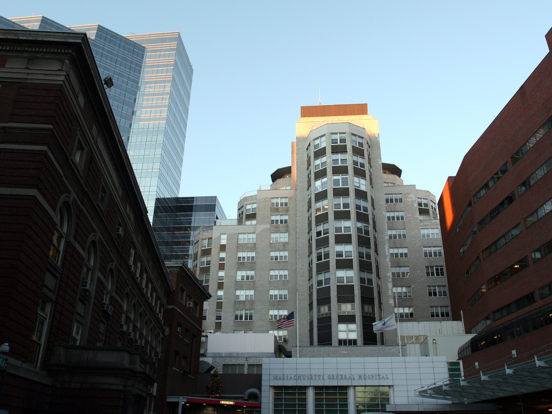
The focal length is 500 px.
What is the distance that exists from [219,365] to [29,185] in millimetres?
45311

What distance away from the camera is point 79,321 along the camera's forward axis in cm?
2712

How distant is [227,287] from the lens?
79.2 metres

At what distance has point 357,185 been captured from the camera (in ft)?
230

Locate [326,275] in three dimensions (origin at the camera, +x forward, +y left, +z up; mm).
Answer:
(65297, -6579, -8944)

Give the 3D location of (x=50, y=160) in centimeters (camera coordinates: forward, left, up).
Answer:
(2224, 992, 206)

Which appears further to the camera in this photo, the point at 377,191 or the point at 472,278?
the point at 377,191

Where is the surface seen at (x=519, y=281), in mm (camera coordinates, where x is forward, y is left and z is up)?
(45472, -22157, -6747)

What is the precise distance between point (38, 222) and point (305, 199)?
184ft

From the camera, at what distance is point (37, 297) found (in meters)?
21.3

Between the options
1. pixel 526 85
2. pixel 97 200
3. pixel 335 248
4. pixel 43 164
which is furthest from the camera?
pixel 335 248

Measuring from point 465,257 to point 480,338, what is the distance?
13667 millimetres

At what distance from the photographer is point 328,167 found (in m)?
71.1

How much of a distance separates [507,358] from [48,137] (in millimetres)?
40785

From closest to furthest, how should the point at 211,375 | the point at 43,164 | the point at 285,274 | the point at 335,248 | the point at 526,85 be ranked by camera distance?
1. the point at 43,164
2. the point at 526,85
3. the point at 211,375
4. the point at 335,248
5. the point at 285,274

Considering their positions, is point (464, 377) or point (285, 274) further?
point (285, 274)

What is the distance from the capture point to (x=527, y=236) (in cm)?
4444

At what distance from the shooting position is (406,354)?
179 feet

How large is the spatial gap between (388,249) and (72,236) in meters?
53.3

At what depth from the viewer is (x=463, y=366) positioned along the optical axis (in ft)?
171

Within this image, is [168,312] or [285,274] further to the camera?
[285,274]

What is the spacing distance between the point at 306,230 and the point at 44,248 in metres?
53.7

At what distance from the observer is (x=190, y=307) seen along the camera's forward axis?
59.3 m
